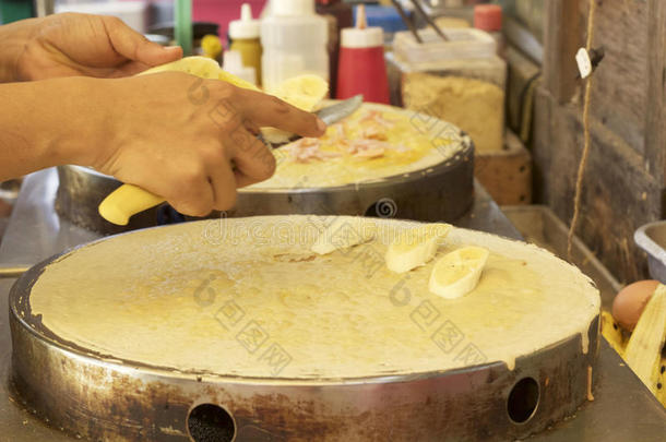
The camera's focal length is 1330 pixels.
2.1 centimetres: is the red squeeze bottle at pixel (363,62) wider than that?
yes

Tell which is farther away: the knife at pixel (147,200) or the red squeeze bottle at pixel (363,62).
the red squeeze bottle

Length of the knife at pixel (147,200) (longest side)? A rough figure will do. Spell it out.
eighteen centimetres

